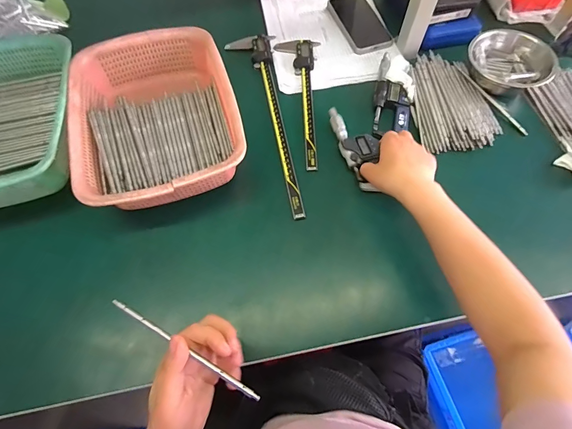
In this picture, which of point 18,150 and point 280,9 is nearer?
point 18,150

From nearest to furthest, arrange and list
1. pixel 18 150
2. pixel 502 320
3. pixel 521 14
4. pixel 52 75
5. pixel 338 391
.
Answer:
pixel 502 320, pixel 338 391, pixel 18 150, pixel 52 75, pixel 521 14

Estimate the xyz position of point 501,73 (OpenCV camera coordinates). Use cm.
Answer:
(33.7, -22.1, 51.7)

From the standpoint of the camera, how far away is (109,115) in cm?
47.0

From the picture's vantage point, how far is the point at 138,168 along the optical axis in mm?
426

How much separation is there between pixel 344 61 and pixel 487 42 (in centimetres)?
22.7

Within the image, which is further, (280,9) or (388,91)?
(280,9)

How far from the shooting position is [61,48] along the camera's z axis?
515mm

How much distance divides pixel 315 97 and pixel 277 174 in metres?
0.16

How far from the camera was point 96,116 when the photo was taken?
0.47 m

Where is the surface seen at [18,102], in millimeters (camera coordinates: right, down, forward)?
(-424, -178, 521)

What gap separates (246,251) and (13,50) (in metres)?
0.49

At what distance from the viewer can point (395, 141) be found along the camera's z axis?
42.6 cm

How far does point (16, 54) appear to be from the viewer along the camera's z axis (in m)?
0.52

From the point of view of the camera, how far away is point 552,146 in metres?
0.49

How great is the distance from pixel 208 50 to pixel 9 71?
1.063ft

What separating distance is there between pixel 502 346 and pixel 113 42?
0.64 m

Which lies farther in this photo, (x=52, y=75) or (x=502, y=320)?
(x=52, y=75)

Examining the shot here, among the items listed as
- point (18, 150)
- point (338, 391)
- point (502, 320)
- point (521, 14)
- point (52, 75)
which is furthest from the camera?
point (521, 14)

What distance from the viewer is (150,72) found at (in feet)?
1.83

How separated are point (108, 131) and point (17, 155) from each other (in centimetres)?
15.6

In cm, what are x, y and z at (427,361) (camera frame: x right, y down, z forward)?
(36.5, 37.8, 84.9)

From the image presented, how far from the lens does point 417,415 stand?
445mm
